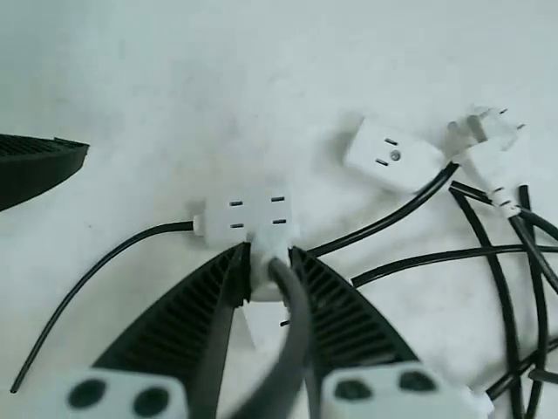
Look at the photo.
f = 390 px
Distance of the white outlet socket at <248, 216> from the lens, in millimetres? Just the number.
203
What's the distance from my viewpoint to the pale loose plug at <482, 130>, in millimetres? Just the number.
196
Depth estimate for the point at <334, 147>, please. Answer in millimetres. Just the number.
224
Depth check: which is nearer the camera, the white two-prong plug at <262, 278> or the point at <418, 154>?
white two-prong plug at <262, 278>
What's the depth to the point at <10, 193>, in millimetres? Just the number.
126
